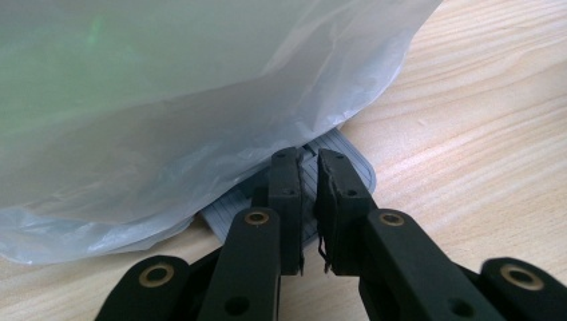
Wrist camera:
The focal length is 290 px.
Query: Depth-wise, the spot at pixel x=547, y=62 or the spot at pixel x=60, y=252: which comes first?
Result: The spot at pixel x=60, y=252
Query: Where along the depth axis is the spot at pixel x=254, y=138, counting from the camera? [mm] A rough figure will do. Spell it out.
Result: Eighty-three millimetres
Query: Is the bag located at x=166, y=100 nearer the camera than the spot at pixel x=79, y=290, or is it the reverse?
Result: The bag located at x=166, y=100
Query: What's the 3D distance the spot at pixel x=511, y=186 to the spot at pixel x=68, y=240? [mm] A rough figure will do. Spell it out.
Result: One hundred seventy-seven millimetres
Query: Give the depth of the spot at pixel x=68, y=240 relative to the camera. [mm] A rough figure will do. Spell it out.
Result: Seventy-eight millimetres
